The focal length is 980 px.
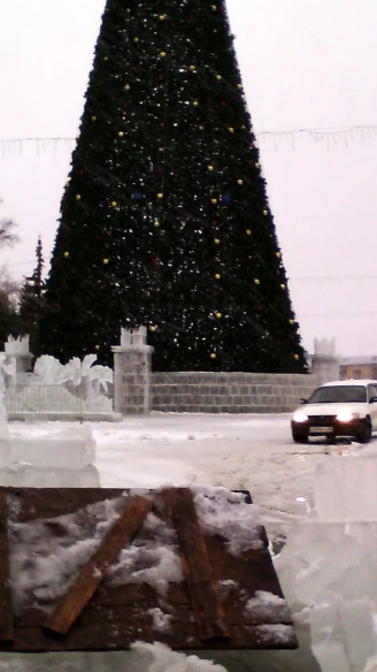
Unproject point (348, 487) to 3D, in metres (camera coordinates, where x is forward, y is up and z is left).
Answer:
(5.26, -0.81, -0.86)

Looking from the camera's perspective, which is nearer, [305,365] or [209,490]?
[209,490]

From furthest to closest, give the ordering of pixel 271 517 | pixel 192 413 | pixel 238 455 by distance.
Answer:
pixel 192 413, pixel 238 455, pixel 271 517

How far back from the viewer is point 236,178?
24.9 meters

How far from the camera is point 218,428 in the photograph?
61.5ft

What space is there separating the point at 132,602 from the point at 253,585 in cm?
51

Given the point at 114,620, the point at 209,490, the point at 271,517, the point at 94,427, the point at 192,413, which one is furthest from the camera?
the point at 192,413

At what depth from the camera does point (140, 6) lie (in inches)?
999

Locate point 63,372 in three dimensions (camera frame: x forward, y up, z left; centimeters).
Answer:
(2216, -82, 281)

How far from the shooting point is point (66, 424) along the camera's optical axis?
19614 mm

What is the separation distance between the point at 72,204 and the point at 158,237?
2.38 metres

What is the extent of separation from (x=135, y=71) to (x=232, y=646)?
2295 cm

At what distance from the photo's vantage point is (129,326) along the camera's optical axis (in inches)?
965

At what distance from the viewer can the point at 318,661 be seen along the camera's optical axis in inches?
152

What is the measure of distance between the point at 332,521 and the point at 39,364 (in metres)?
18.1

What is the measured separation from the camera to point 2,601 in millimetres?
3800

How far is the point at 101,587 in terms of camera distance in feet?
12.9

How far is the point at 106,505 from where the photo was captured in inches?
170

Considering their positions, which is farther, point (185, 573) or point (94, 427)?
point (94, 427)

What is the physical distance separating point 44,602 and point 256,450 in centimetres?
1053

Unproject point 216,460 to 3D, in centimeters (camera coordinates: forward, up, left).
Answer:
(1240, -158, -36)

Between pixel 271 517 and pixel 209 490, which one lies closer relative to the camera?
pixel 209 490

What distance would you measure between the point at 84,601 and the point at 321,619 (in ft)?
3.16
